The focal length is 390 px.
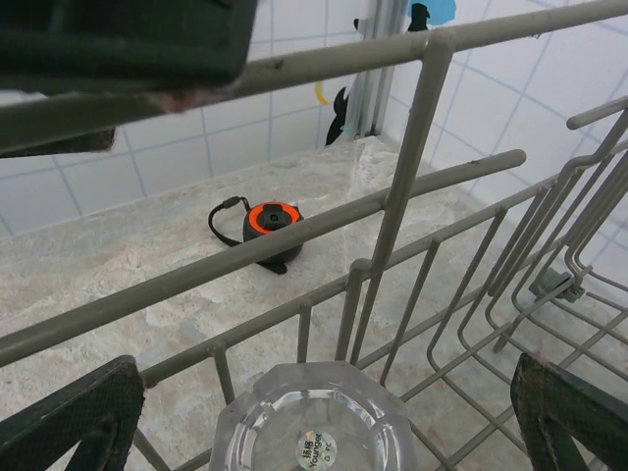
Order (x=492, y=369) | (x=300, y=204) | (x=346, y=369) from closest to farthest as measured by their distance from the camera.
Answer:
(x=346, y=369) < (x=492, y=369) < (x=300, y=204)

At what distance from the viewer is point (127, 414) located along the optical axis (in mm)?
89

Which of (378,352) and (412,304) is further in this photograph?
(378,352)

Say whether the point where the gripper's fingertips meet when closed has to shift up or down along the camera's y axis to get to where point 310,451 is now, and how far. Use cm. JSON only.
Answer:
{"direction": "down", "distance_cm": 3.2}

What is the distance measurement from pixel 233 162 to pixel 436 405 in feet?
1.226

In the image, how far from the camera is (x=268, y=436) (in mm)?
122

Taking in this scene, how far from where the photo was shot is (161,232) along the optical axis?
0.364m

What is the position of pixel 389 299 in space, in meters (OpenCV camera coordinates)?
(0.060, 0.054, 0.326)

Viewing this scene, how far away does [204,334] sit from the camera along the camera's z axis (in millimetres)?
290

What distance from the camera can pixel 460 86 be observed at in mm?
435

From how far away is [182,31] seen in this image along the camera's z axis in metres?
0.035

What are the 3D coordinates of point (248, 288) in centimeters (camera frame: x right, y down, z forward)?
(-5.8, 4.4, 32.3)

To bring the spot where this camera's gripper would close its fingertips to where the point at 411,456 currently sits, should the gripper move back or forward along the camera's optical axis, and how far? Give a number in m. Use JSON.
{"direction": "forward", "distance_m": 0.022}

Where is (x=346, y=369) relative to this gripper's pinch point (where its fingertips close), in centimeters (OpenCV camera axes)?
(0.9, 1.4, 4.5)

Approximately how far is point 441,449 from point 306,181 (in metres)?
0.295

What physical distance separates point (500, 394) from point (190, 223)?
303 mm

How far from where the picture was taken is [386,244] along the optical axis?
0.347 feet

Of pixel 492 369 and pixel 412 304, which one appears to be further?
pixel 492 369

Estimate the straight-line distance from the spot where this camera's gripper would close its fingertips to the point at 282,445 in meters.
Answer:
0.042

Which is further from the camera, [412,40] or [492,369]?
[492,369]

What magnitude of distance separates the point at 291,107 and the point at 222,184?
0.500ft

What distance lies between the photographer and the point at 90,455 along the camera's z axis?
8.1 cm

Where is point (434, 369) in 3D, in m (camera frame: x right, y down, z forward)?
(0.084, 0.097, 0.277)

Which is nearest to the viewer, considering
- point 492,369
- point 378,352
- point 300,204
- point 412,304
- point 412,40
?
point 412,40

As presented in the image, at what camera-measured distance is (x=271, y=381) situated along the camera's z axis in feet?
0.446

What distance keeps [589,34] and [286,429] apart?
0.382m

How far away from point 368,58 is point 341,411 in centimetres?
10.9
